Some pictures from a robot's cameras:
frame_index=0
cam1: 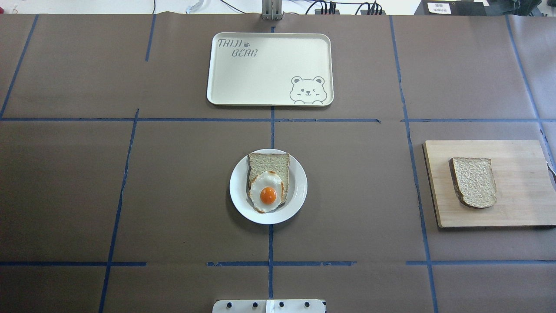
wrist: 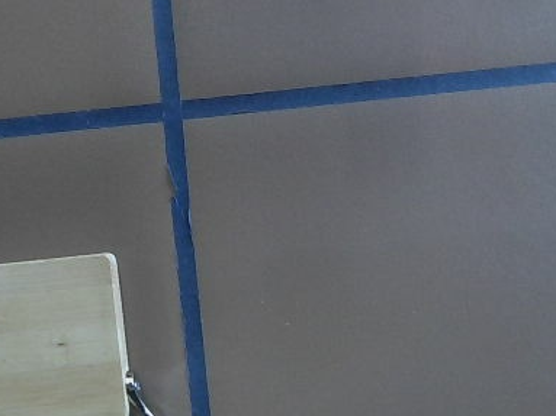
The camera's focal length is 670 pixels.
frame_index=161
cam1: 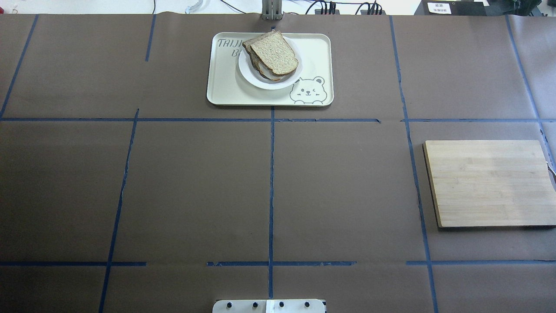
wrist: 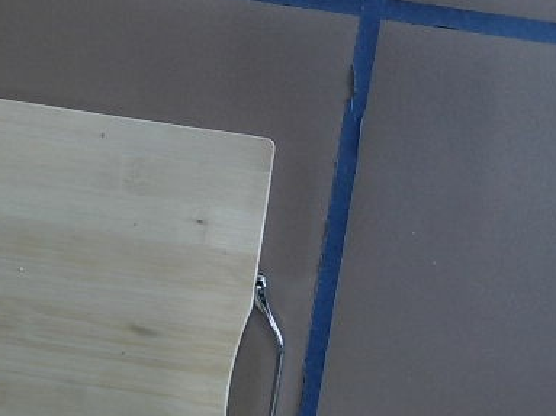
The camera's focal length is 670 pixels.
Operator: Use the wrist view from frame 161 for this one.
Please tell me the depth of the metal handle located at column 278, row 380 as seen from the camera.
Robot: 13.0 in.
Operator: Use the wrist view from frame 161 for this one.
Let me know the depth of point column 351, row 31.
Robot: 13.1 in.
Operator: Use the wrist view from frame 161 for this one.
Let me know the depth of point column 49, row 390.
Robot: 12.5 in.
